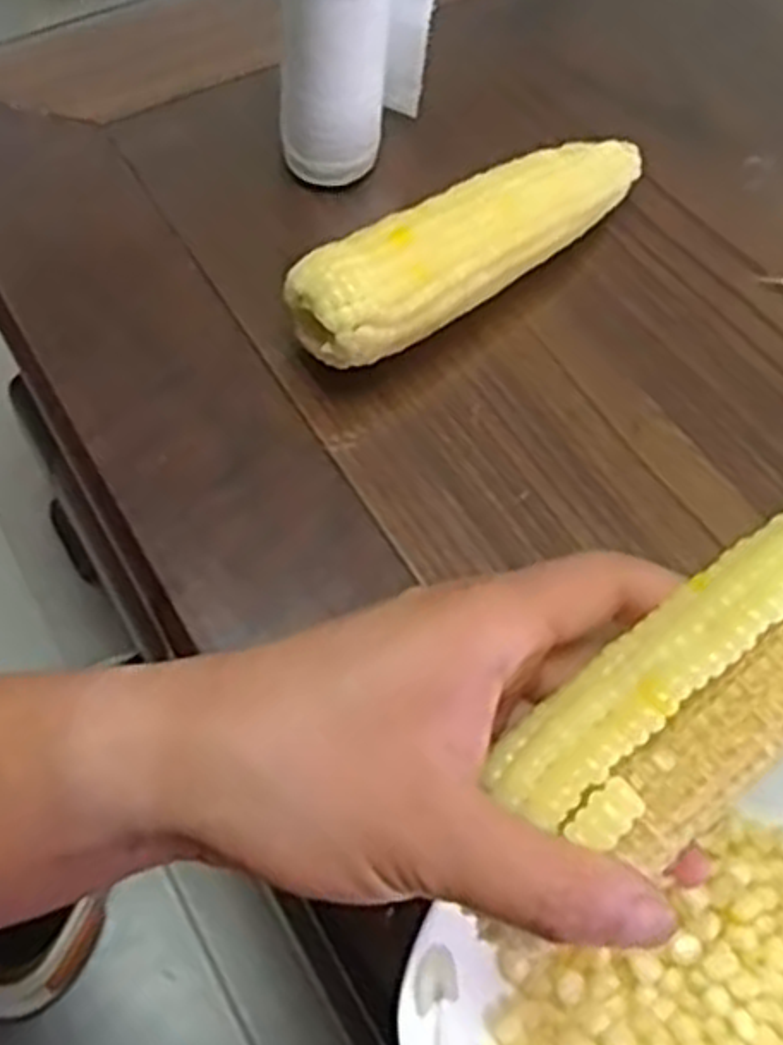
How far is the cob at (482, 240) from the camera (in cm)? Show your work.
Edges: (291, 328), (641, 169)
Real size: about 18.2 cm
Size in pixels = sqrt((641 - 291)^2 + (328 - 169)^2) = 384 px
Focal length: about 1090 px
Distance = focal length * real size / size in pixels = 1090 * 18.2 / 384 = 51.7 cm
